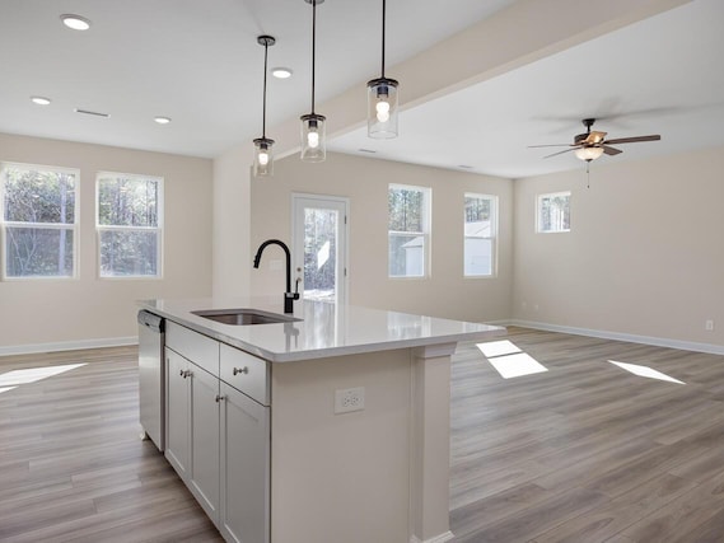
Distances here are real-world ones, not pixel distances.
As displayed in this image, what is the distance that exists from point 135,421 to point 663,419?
388 cm

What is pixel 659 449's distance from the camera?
3.08m

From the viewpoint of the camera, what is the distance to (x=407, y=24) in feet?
10.00

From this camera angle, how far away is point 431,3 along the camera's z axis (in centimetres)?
280

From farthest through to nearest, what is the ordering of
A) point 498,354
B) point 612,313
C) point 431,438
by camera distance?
point 612,313, point 498,354, point 431,438

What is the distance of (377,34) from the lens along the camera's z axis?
10.5ft

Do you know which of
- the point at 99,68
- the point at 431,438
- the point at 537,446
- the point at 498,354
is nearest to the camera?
the point at 431,438

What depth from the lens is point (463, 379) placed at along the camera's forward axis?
472 centimetres

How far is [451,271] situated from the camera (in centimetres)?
807

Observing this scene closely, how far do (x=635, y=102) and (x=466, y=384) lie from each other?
304 cm

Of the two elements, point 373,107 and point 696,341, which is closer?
point 373,107

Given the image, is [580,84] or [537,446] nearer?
[537,446]

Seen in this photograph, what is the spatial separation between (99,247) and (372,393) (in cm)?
557

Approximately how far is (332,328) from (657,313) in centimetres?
658

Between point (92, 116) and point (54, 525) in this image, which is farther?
point (92, 116)

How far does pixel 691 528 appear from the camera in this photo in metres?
2.19

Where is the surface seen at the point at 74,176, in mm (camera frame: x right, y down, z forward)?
(-3642, -1207, 5950)

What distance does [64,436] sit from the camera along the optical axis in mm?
3066

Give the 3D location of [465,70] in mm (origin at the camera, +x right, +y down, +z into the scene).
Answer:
(668, -1307, 3148)

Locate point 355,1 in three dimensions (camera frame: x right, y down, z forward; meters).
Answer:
(-0.04, -1.57, 2.79)

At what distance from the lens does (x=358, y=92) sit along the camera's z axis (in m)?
4.13

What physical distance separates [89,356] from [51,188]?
214cm

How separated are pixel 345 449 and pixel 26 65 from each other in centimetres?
387
